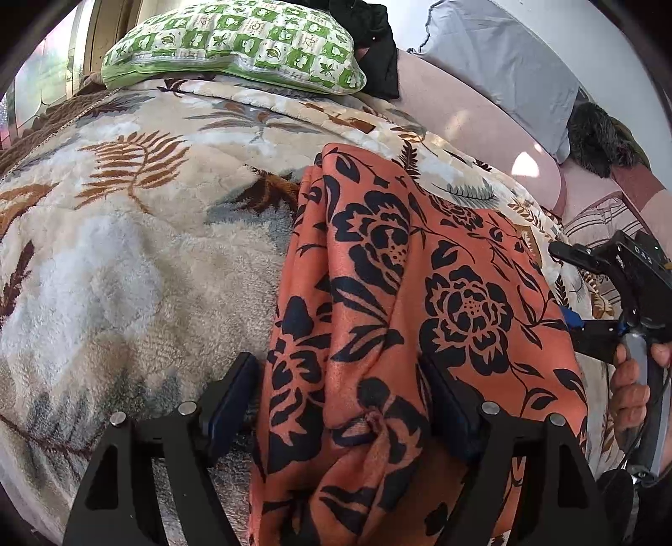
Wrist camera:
The leaf-patterned blanket at column 126, row 261 closer than 9in to the lens?
Yep

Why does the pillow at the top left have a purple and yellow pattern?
That pillow is actually green and white.

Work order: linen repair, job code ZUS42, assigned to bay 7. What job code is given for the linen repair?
The job code for the linen repair is ZUS42.

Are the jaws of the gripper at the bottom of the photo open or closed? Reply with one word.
Open

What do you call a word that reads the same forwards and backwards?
A palindrome

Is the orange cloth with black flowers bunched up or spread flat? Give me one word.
Bunched

